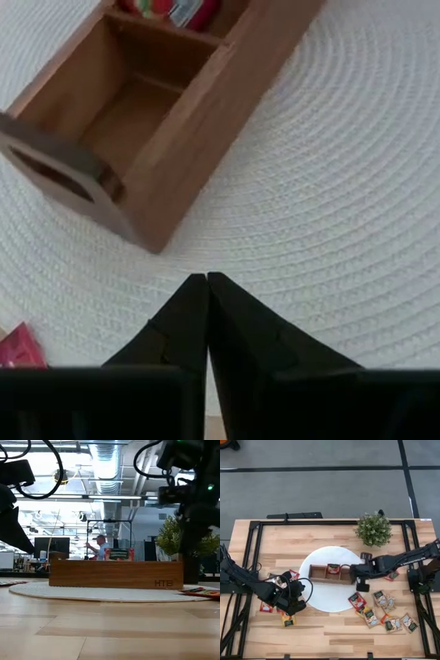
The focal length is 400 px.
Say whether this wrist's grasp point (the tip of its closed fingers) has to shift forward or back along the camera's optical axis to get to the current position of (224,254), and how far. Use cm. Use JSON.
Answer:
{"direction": "forward", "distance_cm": 7.7}

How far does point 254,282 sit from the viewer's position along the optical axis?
0.588ft

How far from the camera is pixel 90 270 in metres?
0.188

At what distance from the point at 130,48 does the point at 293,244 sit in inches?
5.12

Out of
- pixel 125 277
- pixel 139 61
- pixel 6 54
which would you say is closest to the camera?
pixel 125 277

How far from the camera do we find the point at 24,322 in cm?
17.9

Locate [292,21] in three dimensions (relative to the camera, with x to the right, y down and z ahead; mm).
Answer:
(37, -103, 212)

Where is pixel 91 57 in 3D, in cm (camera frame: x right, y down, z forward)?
(-6.4, -8.1, 19.0)

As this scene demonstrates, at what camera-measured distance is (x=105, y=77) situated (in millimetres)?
204

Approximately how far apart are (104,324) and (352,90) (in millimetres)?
172

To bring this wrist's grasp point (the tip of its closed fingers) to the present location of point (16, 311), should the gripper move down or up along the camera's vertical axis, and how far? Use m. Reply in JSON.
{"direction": "down", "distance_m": 0.024}

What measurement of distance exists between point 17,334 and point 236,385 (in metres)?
0.141

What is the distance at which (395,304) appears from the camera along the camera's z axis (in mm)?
170

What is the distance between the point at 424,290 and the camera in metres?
0.172

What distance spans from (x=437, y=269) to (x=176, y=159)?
11.7cm

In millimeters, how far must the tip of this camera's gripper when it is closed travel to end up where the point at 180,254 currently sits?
80

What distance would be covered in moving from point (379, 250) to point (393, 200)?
0.025 m

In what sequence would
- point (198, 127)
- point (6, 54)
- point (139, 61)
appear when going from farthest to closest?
point (6, 54) > point (139, 61) > point (198, 127)

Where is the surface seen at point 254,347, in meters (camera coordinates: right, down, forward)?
(0.006, 0.021, 0.066)

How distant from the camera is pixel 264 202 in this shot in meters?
0.196

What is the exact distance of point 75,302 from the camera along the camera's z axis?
182 millimetres

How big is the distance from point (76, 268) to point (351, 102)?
0.163 metres

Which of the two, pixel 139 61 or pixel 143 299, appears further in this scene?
pixel 139 61

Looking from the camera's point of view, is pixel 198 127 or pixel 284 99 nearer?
pixel 198 127

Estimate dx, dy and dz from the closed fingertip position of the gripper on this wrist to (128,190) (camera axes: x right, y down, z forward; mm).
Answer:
(-31, -31, 35)

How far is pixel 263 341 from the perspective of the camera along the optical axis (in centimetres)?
6.9

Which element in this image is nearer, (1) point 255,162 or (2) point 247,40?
(2) point 247,40
